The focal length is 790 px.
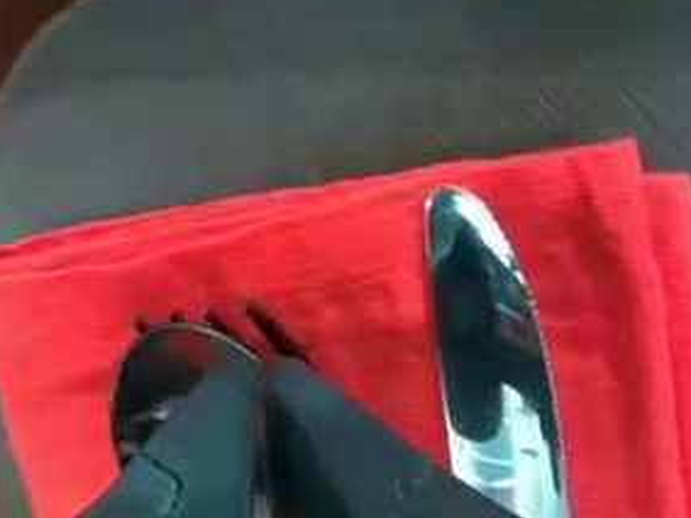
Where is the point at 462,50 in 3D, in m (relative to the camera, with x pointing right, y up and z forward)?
(0.017, 0.032, 0.125)

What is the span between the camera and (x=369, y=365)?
122mm

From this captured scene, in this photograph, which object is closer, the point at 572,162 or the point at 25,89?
the point at 572,162

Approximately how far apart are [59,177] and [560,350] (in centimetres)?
9.2

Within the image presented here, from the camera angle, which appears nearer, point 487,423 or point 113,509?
point 113,509

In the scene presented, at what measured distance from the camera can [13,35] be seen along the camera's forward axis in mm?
138

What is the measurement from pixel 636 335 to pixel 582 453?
0.060 ft

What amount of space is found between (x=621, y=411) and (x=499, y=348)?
0.018 m

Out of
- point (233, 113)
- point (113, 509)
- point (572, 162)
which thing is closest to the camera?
point (113, 509)

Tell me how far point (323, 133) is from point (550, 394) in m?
0.053

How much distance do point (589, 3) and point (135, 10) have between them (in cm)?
7.2

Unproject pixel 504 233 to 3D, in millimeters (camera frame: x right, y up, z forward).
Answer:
(21, 4, 116)

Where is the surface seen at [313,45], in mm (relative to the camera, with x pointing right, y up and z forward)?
(-6, 34, 129)

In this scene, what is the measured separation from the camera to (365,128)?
0.130 meters

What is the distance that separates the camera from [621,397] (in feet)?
0.380

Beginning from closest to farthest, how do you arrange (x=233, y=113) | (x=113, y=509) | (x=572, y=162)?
(x=113, y=509)
(x=572, y=162)
(x=233, y=113)

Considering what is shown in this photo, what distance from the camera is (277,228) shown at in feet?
0.397

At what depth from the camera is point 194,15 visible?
132 millimetres

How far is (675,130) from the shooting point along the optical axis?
0.399ft

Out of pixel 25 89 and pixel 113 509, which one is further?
pixel 25 89

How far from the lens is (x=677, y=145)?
12.2 cm

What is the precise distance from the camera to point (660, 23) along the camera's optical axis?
11.9 cm
